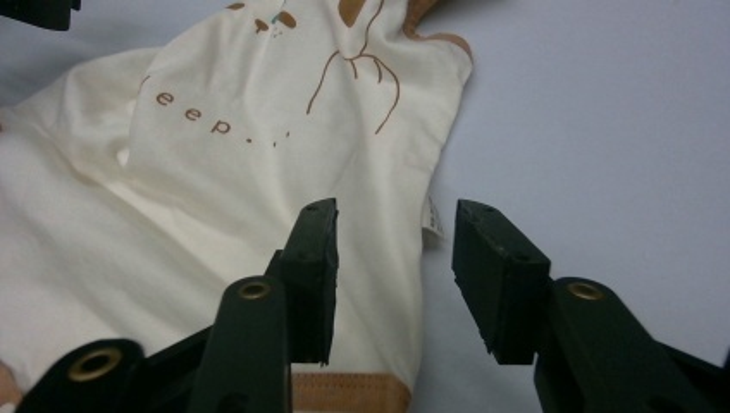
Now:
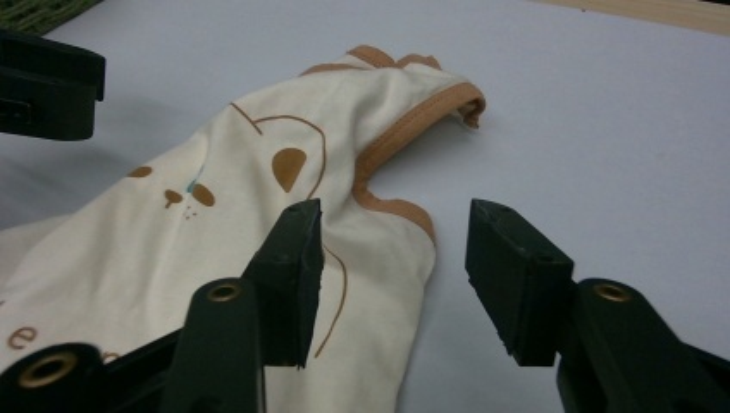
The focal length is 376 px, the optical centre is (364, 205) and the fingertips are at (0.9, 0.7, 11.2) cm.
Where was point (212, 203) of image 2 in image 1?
[294, 26]
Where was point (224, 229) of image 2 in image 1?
[304, 43]
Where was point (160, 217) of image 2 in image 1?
[253, 39]
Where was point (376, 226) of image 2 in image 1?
[424, 44]
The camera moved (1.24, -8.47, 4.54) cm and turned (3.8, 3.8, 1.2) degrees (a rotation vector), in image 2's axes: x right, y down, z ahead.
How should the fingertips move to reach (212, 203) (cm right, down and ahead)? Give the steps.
In image 1: (294, 26)
Lens distortion: small
Without the rotation = (294, 26) rotated by (-3.8, -3.8, -1.2) degrees = (267, 55)
Parallax in y = 55 - 203 = -148 px
Pixels from centre = 55 - 205 = -150 px
Depth = (focal length · move down - pixels from centre · move ahead) / parallax = (376 · (-8.47) - (-150) · 4.54) / (-148) = (-3184.72 - (-681)) / (-148) = -2503.72 / (-148) = 16.9 cm
Right of the camera = (x - centre x) · depth / focal length = (212 - 364) · 16.9 / 376 = -6.8 cm
Down from the camera = (y - centre y) · depth / focal length = (203 - 205) · 16.9 / 376 = -0.1 cm
From the fingertips = (right, down, depth) - fingertips = (-6.8, -0.1, 16.9) - (0.9, 0.7, 11.2) = (-7.7, -0.8, 5.7) cm
Between the fingers? no
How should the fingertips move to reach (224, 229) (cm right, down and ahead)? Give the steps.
In image 1: (304, 43)
Lens distortion: small
Without the rotation = (304, 43) rotated by (-3.8, -3.8, -1.2) degrees = (277, 71)
Parallax in y = 71 - 229 = -158 px
Pixels from centre = 71 - 205 = -134 px
Depth = (focal length · move down - pixels from centre · move ahead) / parallax = (376 · (-8.47) - (-134) · 4.54) / (-158) = (-3184.72 - (-608.36)) / (-158) = -2576.36 / (-158) = 16.3 cm
Right of the camera = (x - centre x) · depth / focal length = (224 - 364) · 16.3 / 376 = -6.1 cm
Down from the camera = (y - centre y) · depth / focal length = (229 - 205) · 16.3 / 376 = 1.0 cm
From the fingertips = (right, down, depth) - fingertips = (-6.1, 1.0, 16.3) - (0.9, 0.7, 11.2) = (-7.0, 0.3, 5.1) cm
Between the fingers? no
